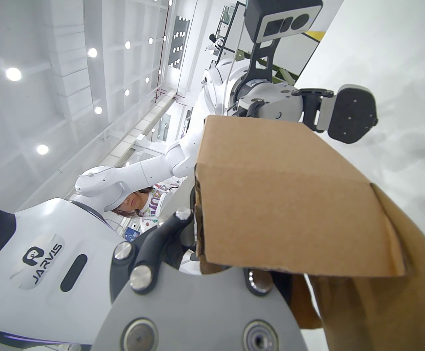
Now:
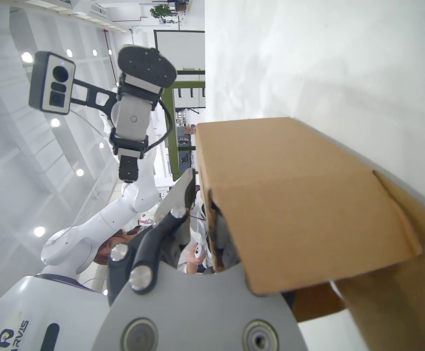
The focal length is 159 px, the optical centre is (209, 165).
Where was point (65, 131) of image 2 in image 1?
[99, 65]
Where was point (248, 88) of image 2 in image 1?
hidden
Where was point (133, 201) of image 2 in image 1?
[176, 165]
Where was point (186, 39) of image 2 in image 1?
hidden
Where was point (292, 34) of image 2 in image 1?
out of view
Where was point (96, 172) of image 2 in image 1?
[113, 115]
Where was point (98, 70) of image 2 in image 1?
[152, 16]
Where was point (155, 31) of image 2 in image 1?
[238, 4]
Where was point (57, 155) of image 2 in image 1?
[84, 85]
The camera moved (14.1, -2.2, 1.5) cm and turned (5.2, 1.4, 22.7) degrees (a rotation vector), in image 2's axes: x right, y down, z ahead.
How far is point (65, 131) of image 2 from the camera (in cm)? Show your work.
Same point in image 1: (99, 65)
Lens distortion: too large to triangulate
Depth by eye ≈ 399.6 cm
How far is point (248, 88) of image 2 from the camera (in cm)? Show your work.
Same point in image 1: hidden, so can't triangulate
Depth by eye ≈ 21.3 cm
